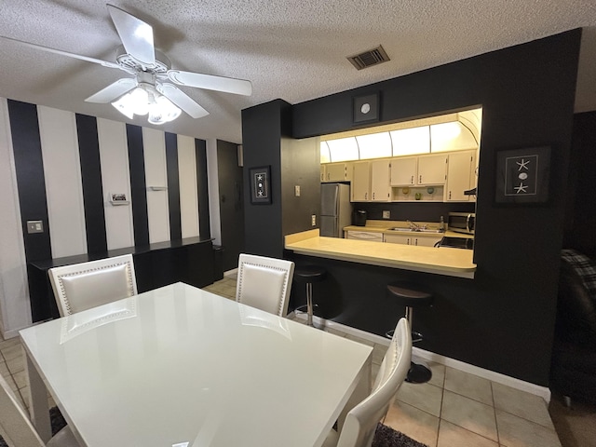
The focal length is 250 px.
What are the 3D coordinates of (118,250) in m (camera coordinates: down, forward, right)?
(0.36, 3.36, -2.37)

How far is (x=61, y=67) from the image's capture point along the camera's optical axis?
196 cm

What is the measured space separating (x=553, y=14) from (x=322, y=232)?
12.5 feet

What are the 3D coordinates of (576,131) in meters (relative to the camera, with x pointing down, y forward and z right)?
(-1.04, 2.87, 3.15)

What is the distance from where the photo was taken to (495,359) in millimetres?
1967

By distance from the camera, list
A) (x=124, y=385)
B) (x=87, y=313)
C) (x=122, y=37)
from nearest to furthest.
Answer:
(x=124, y=385), (x=122, y=37), (x=87, y=313)

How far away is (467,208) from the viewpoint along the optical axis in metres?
4.17

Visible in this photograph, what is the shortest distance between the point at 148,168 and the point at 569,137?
14.6ft

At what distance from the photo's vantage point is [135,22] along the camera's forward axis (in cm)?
113

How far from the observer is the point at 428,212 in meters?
4.52

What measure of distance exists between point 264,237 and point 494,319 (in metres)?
2.23

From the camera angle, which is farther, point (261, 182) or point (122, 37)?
point (261, 182)

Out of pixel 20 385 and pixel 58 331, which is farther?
pixel 20 385

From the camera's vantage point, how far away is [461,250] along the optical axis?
2508 mm

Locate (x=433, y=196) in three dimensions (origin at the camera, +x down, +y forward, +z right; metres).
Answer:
(-0.47, 4.33, 2.31)

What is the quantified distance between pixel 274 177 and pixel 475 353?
94.8 inches

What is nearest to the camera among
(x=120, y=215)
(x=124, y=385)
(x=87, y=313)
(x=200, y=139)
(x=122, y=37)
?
(x=124, y=385)

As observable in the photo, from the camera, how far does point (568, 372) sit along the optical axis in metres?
1.73

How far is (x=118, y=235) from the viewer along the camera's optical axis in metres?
3.46

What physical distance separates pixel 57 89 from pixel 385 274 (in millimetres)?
3504

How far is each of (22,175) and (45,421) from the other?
2.64 meters

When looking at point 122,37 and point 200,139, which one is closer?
point 122,37

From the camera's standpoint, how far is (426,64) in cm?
200
